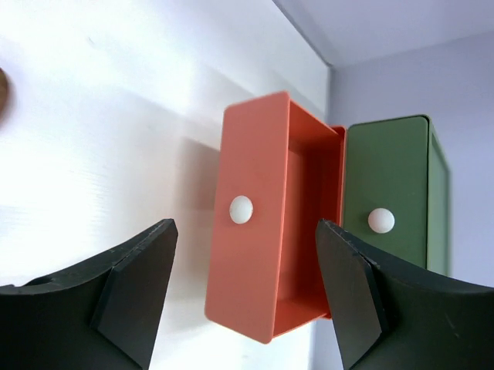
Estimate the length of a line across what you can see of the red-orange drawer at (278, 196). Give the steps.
Real span ≈ 17.8 cm
Edge pixels: (265, 342), (288, 95)
Apparent span = sqrt((288 - 265)^2 + (342 - 95)^2) = 248 px
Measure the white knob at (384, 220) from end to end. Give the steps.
Real span ≈ 2.1 cm
Edge pixels: (368, 220), (394, 220)
Apparent span = 394 - 368 = 26 px
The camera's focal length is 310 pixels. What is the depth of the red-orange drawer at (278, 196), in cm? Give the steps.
Depth = focal length * real span / apparent span = 310 * 17.8 / 248 = 22.2 cm
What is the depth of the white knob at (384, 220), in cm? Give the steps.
Depth = focal length * real span / apparent span = 310 * 2.1 / 26 = 25.0 cm
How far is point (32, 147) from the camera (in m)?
0.211
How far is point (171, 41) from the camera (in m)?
0.311
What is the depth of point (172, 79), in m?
0.311
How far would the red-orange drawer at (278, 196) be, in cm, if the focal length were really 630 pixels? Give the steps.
Depth = focal length * real span / apparent span = 630 * 17.8 / 248 = 45.2 cm
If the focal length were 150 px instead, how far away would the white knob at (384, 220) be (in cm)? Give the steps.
Depth = focal length * real span / apparent span = 150 * 2.1 / 26 = 12.1 cm
